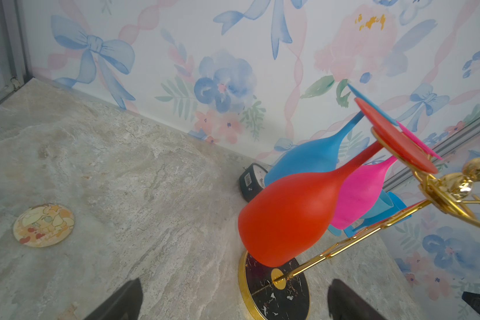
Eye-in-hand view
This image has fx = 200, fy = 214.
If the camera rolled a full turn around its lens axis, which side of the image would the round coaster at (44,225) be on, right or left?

left

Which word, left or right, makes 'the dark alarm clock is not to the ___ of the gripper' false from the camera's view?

right

